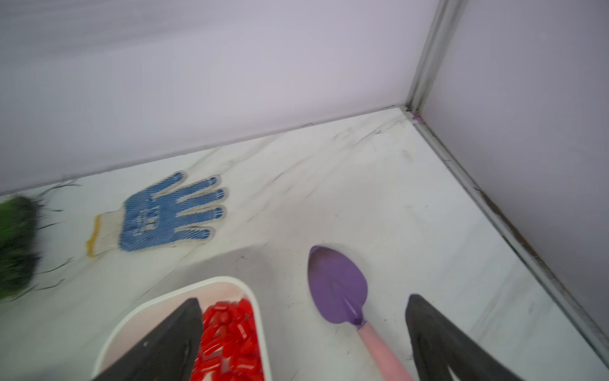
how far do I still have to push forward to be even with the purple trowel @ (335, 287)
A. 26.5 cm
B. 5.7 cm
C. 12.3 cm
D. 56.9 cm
C. 12.3 cm
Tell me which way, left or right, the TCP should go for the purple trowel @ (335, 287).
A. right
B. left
A. right
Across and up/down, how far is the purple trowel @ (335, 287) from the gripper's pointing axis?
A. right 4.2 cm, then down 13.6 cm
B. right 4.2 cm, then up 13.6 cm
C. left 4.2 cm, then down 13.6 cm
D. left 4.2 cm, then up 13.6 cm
A. right 4.2 cm, then down 13.6 cm
